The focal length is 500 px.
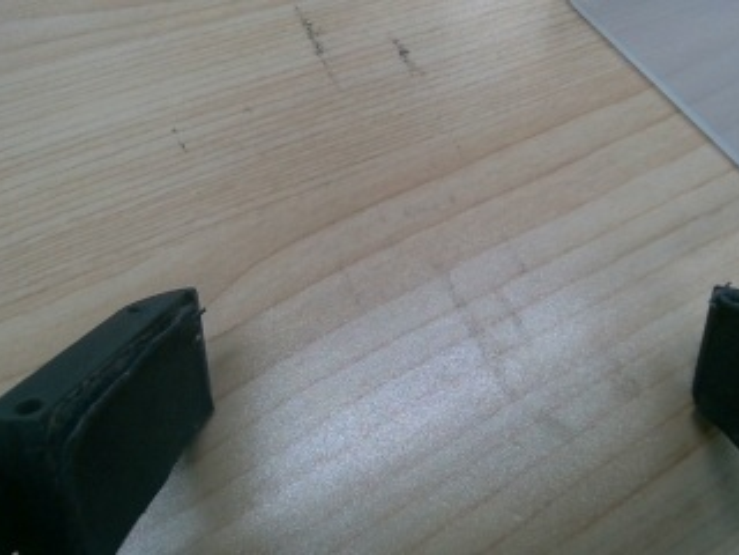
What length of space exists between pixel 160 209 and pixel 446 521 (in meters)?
0.091

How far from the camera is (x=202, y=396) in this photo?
0.085m

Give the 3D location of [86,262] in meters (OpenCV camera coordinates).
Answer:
(-0.062, -0.003, 0.113)

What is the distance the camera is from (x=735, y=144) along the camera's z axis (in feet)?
0.386

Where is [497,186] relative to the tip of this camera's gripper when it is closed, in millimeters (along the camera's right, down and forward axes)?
(14, -29, 3)

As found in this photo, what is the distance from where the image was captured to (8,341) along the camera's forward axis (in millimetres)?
106

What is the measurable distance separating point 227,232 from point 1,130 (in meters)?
0.070

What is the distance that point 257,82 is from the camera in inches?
5.31

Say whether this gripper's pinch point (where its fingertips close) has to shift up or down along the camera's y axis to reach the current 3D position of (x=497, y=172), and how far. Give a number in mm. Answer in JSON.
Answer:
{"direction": "up", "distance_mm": 32}

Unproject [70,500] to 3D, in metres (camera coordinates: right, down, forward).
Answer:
(-0.033, 0.025, 0.057)

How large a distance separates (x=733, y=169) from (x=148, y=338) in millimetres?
130

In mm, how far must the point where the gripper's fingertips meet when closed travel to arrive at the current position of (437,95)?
57

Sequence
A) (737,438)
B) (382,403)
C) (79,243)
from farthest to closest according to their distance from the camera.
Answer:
(79,243) → (382,403) → (737,438)

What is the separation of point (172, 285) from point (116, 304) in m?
0.012

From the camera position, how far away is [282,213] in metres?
0.116

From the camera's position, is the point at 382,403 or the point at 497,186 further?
the point at 497,186

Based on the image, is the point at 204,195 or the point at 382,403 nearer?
the point at 382,403

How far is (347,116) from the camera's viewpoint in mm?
128

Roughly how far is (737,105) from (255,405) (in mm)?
138

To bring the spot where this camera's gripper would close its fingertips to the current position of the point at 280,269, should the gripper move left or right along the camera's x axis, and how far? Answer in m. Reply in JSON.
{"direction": "left", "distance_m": 0.035}

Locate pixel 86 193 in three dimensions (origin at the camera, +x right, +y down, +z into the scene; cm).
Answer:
(-6.7, -2.0, 12.2)

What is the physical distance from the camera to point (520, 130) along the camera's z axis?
12.3cm

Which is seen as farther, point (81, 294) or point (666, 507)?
point (81, 294)

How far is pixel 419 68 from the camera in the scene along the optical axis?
13.4 cm

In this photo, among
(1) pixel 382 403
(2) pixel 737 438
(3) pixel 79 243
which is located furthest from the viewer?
(3) pixel 79 243

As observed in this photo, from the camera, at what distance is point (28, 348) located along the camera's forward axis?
0.345 ft

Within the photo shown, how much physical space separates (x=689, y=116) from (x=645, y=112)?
1.1 cm
